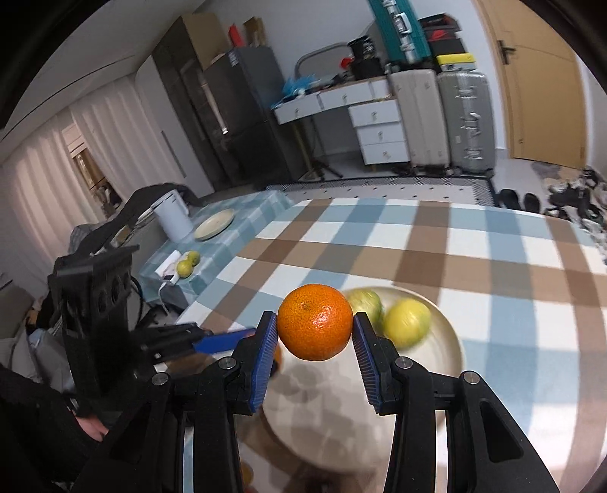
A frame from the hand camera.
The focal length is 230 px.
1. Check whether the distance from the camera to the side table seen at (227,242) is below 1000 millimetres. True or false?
True
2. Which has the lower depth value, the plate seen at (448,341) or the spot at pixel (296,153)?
The plate seen at (448,341)
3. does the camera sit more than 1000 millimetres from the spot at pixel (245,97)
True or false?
True
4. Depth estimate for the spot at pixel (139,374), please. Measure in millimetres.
Roughly 144 millimetres
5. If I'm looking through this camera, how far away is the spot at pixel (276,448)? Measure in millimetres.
Roughly 180 millimetres
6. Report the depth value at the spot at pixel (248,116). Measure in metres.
Roughly 1.965 metres
